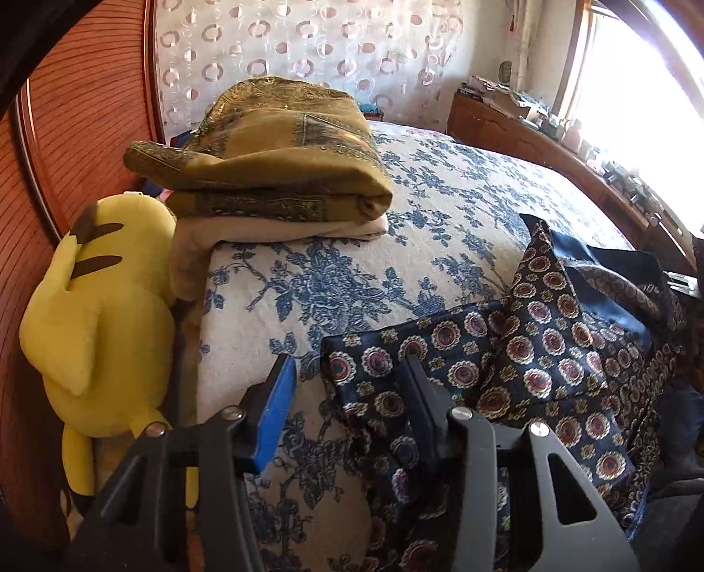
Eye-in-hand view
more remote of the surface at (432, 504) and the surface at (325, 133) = surface at (325, 133)
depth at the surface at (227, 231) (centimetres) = 16
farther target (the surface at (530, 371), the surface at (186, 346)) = surface at (186, 346)
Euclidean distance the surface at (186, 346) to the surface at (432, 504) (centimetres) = 38
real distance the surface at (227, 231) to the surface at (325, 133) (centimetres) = 10
